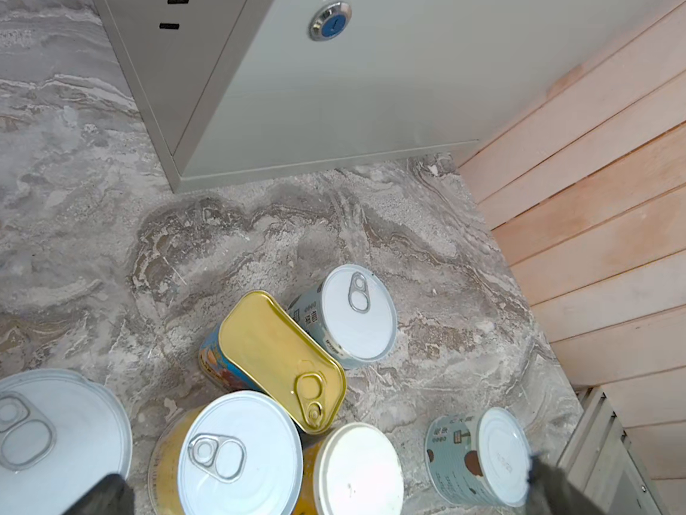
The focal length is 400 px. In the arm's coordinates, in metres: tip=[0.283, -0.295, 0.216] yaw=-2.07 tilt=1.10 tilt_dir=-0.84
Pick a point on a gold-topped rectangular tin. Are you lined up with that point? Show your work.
Gold-topped rectangular tin: at (283, 359)
Where the gripper would land if it went straight down: (134, 507)
Error right in the image ≈ 0.069 m
Error up in the image ≈ 0.083 m
Image right, in the arm's axes = (cos(yaw), sin(yaw)) = (cos(-2.07), sin(-2.07)) = (-0.479, -0.878)
Image up, in the arm's axes = (-sin(yaw), cos(yaw)) = (0.878, -0.479)
Move = error right × image right + error up × image up = 0.069 × (-0.479, -0.878) + 0.083 × (0.878, -0.479) = (0.040, -0.100) m
Goal = tip + move = (0.283, -0.295) + (0.040, -0.100) = (0.323, -0.395) m
Length of the move = √(0.040² + (-0.100)²) = 0.108 m
Lined up (within 0.02 m)? 0.108 ≥ 0.02, so no
